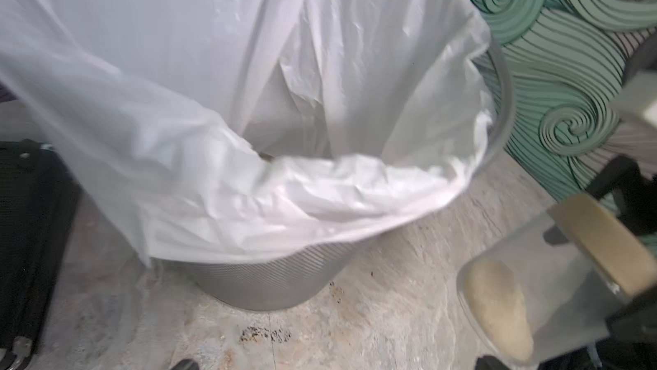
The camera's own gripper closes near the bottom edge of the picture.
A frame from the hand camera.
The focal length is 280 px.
- gap fingertips the black case at <13, 194>: 13.9 inches
